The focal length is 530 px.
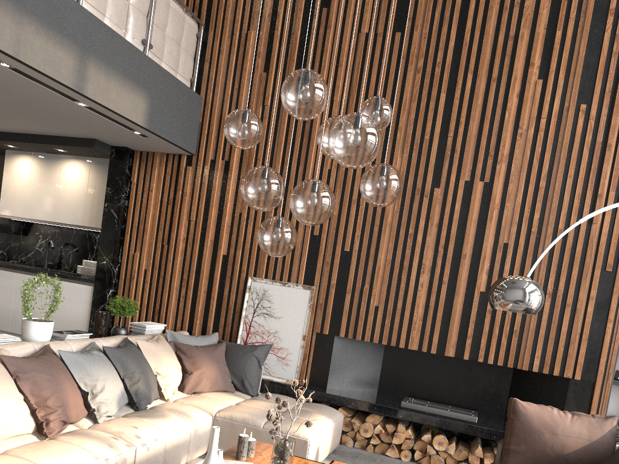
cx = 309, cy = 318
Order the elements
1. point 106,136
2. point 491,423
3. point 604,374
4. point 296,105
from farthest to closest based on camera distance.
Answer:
point 106,136 → point 491,423 → point 604,374 → point 296,105

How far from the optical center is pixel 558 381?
15.4 feet

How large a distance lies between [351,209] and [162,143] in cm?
203

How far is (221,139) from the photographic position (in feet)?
18.2

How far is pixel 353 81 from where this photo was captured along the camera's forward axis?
510 centimetres

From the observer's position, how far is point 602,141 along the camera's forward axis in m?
4.48

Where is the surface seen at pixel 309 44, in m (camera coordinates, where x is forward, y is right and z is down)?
(5.26, 0.00, -2.72)

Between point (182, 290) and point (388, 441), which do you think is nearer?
point (388, 441)

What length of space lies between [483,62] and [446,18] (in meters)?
0.55

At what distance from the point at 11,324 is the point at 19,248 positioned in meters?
1.26

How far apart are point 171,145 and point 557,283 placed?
3.91 m

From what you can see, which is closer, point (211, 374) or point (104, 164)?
point (211, 374)

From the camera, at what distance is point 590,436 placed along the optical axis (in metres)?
3.62

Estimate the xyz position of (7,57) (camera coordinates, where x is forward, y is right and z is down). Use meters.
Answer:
(3.48, -1.99, -1.71)

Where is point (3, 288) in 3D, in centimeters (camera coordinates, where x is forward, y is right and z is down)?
(636, -368, -36)

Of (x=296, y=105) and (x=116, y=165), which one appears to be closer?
(x=296, y=105)

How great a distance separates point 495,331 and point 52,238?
18.2 feet

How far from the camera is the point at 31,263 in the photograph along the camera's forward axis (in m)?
6.98

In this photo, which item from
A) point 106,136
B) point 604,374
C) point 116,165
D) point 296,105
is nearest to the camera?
point 296,105

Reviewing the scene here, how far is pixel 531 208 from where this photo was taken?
184 inches

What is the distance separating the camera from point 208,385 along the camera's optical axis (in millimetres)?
4671

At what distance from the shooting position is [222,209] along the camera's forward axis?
558 cm

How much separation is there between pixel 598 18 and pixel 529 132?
106 cm
